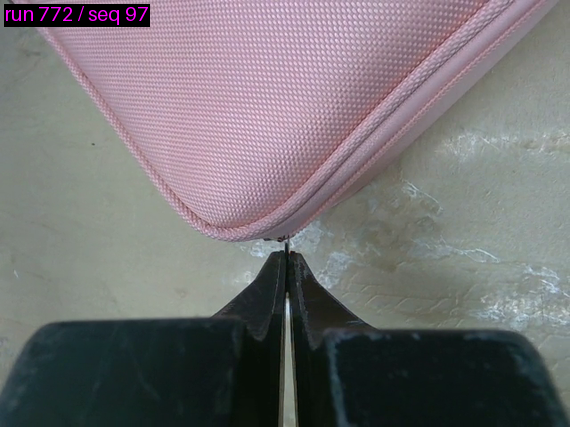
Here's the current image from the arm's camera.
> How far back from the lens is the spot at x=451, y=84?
105mm
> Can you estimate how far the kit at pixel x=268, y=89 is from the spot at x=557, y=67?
147mm
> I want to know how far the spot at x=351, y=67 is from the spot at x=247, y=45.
35mm
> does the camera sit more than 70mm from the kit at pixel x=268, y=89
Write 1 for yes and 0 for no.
1
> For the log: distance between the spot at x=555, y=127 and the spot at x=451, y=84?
99mm
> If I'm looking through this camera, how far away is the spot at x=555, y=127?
166mm
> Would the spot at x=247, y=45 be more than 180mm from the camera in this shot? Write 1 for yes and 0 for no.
0
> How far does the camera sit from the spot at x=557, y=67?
164mm
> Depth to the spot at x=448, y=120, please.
181mm
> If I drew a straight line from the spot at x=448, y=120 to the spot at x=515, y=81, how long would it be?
35mm
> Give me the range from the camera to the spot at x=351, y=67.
100mm
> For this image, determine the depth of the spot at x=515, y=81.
170mm
